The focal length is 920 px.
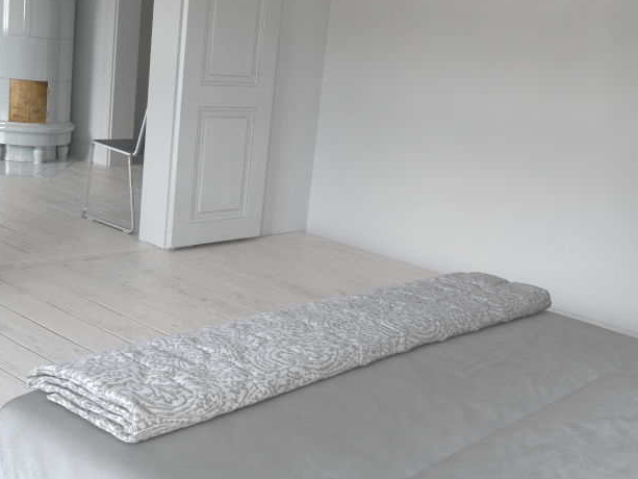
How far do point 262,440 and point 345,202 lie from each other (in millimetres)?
4019

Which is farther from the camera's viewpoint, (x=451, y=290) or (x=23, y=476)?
(x=451, y=290)

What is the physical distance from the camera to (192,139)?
15.8 feet

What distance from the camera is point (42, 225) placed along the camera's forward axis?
5.17m

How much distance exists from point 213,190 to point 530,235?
5.59 ft

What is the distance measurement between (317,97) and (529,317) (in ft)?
10.9

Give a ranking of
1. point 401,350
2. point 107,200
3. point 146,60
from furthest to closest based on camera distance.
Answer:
point 146,60 > point 107,200 > point 401,350

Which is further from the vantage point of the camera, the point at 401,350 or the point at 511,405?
the point at 401,350

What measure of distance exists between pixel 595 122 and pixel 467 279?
217cm

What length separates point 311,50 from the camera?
17.9 ft

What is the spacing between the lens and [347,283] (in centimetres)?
466

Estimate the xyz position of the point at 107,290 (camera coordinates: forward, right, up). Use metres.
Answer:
(4.14, -0.95, -0.23)

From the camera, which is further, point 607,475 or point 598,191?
point 598,191

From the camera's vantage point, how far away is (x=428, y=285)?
2.50m

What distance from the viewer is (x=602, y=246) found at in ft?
14.8

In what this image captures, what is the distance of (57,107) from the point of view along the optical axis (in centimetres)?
703

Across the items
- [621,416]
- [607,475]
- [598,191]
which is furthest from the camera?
[598,191]

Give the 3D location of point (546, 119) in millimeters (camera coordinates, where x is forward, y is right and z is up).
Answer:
(4628, 1144, 603)

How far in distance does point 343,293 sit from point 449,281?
1.93 m

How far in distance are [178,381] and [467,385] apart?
61 centimetres

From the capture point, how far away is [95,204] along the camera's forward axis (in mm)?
5854

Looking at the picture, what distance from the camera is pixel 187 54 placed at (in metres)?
4.68

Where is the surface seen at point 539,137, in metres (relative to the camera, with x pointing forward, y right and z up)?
(4.67, 1.12, 0.51)
